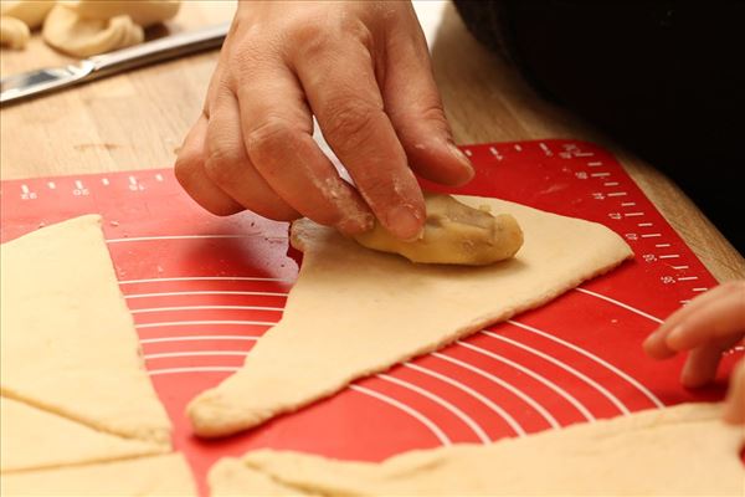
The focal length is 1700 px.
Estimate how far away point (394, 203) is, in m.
0.60
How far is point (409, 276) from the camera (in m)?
0.61
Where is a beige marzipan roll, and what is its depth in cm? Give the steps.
Position in the image: (453, 235)
Edges: (354, 237), (522, 234)
Span in pixels = √((522 − 354)² + (237 − 234)²) = 168 px
Physical span ≈ 6.0 cm
Distance = focal length × physical span ÷ span in pixels = 1700 × 6.0 ÷ 168 = 60.7 cm
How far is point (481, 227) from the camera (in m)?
0.61
